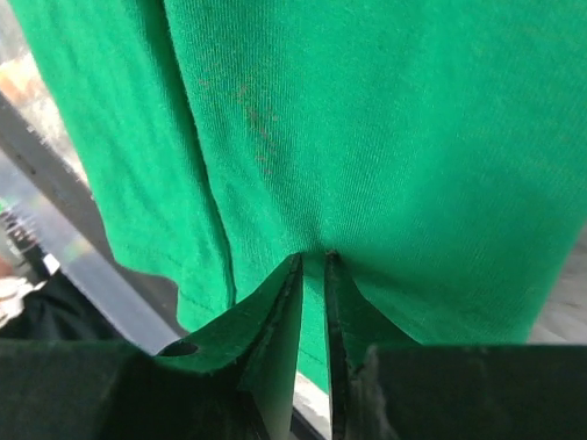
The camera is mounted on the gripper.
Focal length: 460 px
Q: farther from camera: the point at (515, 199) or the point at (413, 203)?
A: the point at (413, 203)
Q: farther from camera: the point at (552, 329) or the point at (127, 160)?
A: the point at (127, 160)
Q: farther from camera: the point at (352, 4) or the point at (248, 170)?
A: the point at (248, 170)
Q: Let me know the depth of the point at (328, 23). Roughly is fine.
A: 9 cm
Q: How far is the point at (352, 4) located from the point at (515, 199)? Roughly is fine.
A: 5 cm
